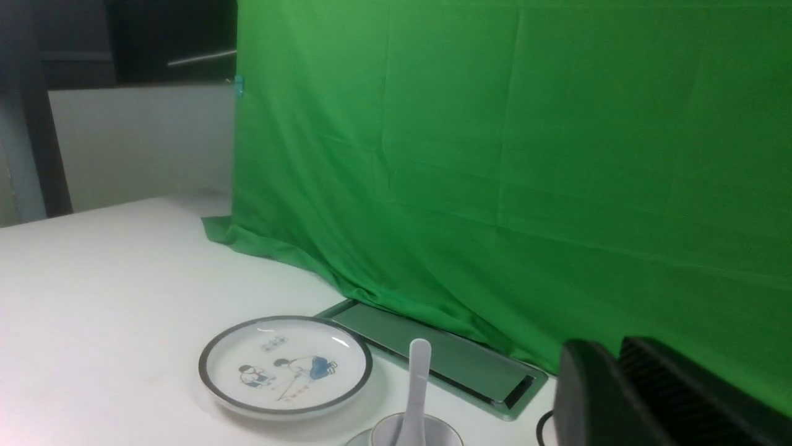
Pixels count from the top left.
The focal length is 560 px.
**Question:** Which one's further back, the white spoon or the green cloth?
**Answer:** green cloth

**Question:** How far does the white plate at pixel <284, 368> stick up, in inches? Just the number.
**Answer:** 1.0

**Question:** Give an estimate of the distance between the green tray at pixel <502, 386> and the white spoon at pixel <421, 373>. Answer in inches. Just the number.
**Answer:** 9.3

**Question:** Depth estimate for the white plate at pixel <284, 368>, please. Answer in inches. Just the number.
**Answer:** 25.5

